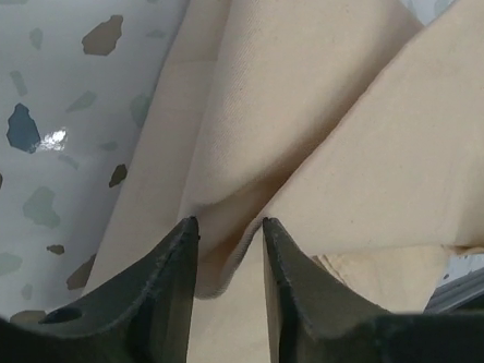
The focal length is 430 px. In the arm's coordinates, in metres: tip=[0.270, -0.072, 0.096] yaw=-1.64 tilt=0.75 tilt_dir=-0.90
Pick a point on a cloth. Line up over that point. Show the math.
Cloth: pixel (309, 107)
Going straight down, the gripper lands at: (206, 202)
Offset right in the picture ≈ 0.059 m
Offset up in the picture ≈ 0.026 m
Picture right, in the arm's axes = (cos(yaw), sin(yaw)) = (cos(-1.64), sin(-1.64)) = (-0.069, -0.998)
Picture up, in the arm's axes = (-sin(yaw), cos(yaw)) = (0.998, -0.069)
Move = offset right × picture right + offset up × picture up = 0.059 × (-0.069, -0.998) + 0.026 × (0.998, -0.069) = (0.022, -0.061) m
Goal = tip + move = (0.270, -0.072) + (0.022, -0.061) = (0.292, -0.133) m
Length of the move = √(0.022² + (-0.061)²) = 0.065 m
Lined up before moving (within 0.02 m)? 0.065 ≥ 0.02, so no
